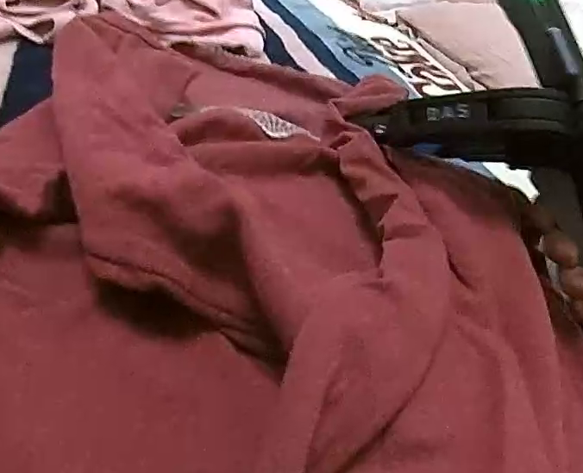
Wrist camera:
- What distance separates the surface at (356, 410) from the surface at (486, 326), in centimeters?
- The surface at (486, 326) lies at a distance from the surface at (356, 410) of about 7.7 centimeters.
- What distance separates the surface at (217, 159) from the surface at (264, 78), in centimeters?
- The surface at (264, 78) lies at a distance from the surface at (217, 159) of about 16.1 centimeters.
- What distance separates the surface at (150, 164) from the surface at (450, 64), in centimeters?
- The surface at (450, 64) lies at a distance from the surface at (150, 164) of about 60.8 centimeters.
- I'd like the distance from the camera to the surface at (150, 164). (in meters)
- From where the picture was taken, the surface at (150, 164) is about 0.169 meters away.
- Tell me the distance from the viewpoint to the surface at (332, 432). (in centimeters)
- From where the picture was taken, the surface at (332, 432) is about 12.2 centimeters away.
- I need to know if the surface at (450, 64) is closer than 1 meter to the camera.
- Yes.
